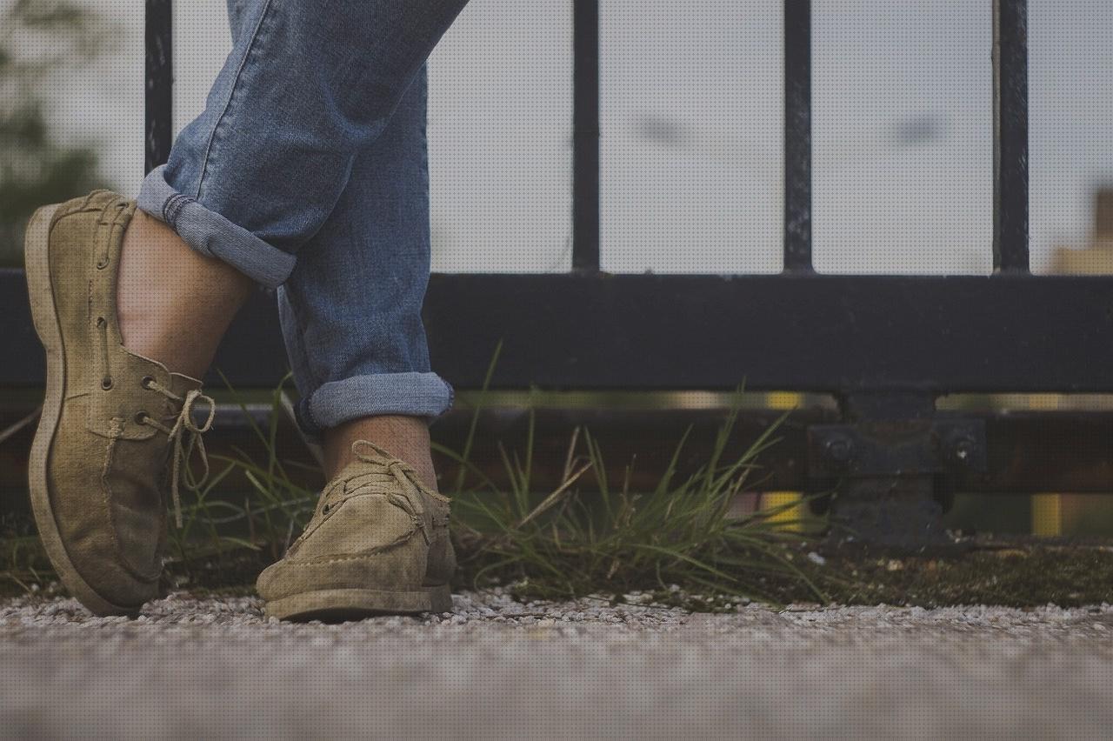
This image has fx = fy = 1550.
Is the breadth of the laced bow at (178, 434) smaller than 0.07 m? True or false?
true

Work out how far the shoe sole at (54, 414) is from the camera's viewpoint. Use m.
The depth is 0.991 m.

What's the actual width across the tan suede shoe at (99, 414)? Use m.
Roughly 0.110 m.

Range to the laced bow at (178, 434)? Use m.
The camera is 1.005 m from the laced bow at (178, 434).

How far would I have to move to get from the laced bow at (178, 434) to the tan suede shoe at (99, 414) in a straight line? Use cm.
I get 5.1 cm.

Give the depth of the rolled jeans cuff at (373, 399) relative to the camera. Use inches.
It's roughly 40.7 in from the lens.

